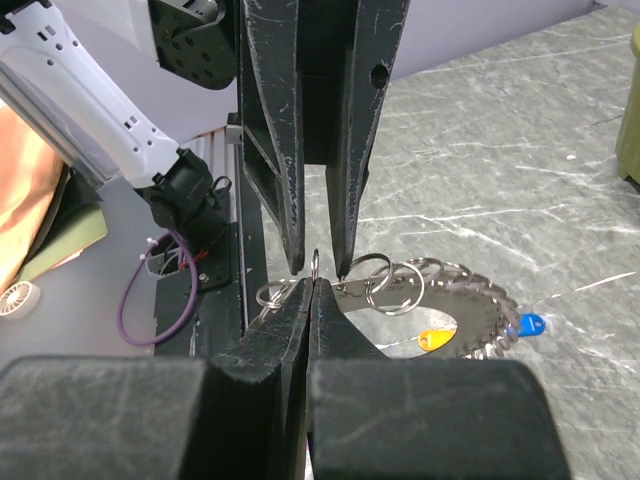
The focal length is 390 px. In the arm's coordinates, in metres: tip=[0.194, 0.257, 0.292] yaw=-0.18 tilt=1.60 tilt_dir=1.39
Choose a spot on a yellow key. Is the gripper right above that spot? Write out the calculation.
Yellow key: pixel (432, 339)
Going straight down, the gripper lands at: (402, 457)
Error right in the image ≈ 0.044 m
Error up in the image ≈ 0.108 m
Image right, in the arm's axes = (cos(yaw), sin(yaw)) = (cos(-0.18), sin(-0.18)) = (0.984, -0.179)
Image up, in the arm's axes = (-sin(yaw), cos(yaw)) = (0.179, 0.984)
Move = error right × image right + error up × image up = 0.044 × (0.984, -0.179) + 0.108 × (0.179, 0.984) = (0.063, 0.098) m
Target = tip + move = (0.194, 0.257) + (0.063, 0.098) = (0.257, 0.355) m
Length of the move = √(0.063² + 0.098²) = 0.117 m
Lined up (within 0.02 m)? 0.117 ≥ 0.02, so no
